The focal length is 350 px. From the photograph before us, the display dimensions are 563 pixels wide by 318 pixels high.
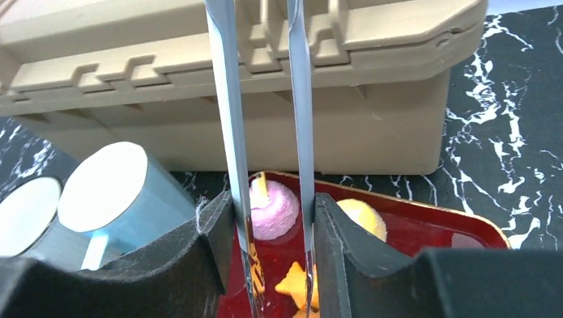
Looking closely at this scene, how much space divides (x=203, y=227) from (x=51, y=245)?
279 mm

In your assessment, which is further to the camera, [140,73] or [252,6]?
[140,73]

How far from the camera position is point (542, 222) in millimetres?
264

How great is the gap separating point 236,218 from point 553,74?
1.172 feet

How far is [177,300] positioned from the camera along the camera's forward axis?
7.0 cm

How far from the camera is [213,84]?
0.727 feet

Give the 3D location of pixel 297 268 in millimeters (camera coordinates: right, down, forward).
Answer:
(14, 93, 299)

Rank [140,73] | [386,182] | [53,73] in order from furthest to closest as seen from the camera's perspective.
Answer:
[386,182] → [53,73] → [140,73]

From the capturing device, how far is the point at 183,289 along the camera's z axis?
73 millimetres

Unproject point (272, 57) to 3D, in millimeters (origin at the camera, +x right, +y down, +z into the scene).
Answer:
(-5, -55, 190)

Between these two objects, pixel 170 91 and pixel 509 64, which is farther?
pixel 509 64

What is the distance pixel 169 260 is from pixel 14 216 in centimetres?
34.0

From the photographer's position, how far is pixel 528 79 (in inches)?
13.21

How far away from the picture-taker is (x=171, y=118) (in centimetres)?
30.8

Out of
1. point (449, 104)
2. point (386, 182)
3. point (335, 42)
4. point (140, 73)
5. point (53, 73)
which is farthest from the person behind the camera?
point (449, 104)

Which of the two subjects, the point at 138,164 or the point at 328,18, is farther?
the point at 138,164

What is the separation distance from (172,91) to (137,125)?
0.369ft

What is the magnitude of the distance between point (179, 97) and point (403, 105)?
15.1 centimetres

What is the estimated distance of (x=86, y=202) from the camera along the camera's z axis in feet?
0.927

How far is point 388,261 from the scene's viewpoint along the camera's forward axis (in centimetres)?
7.4

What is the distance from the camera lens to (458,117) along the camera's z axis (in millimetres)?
339

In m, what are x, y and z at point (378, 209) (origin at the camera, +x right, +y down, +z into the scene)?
(0.086, 0.045, 0.308)

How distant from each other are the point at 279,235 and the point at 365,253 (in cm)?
25.3
